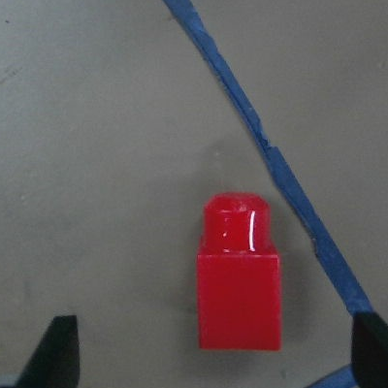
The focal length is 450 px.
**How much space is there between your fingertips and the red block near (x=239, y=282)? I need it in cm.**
1.8 cm

